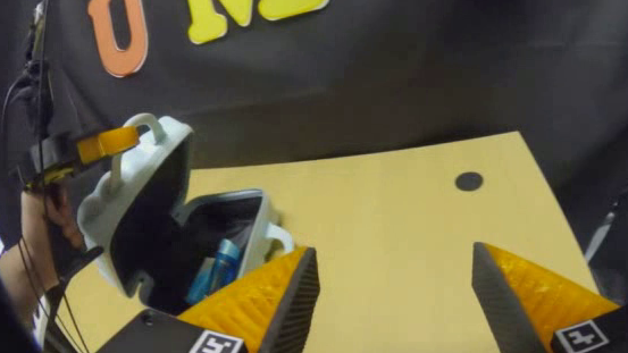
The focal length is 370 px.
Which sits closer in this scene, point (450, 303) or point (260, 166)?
point (450, 303)

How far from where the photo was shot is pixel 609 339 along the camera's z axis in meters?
0.061

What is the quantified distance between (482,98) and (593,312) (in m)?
0.703

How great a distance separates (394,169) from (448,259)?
11.08 inches

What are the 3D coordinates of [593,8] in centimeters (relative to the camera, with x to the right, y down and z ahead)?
(54.6, -37.1, 51.6)

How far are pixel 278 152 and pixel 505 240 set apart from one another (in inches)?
21.92

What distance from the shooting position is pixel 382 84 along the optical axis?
717mm

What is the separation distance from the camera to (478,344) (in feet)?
1.328

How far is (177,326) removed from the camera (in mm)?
91

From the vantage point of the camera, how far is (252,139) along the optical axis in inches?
34.58

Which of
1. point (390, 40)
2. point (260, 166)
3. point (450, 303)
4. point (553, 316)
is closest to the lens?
point (553, 316)

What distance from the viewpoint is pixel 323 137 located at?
834 mm

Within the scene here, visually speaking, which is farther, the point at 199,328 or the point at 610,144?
the point at 610,144

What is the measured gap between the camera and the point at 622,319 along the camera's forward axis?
6.6cm

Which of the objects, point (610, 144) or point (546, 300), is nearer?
point (546, 300)

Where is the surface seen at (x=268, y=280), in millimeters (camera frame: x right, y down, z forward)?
(-17, 43, 130)

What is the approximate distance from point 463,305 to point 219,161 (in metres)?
0.704

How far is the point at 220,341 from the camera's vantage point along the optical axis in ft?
0.284

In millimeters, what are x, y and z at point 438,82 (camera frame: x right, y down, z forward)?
(247, -213, 690)

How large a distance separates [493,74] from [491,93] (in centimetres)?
4.8

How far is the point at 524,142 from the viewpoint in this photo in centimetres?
69.9

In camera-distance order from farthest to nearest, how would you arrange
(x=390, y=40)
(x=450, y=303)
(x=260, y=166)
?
(x=260, y=166) > (x=390, y=40) > (x=450, y=303)

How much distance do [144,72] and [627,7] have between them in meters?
1.115
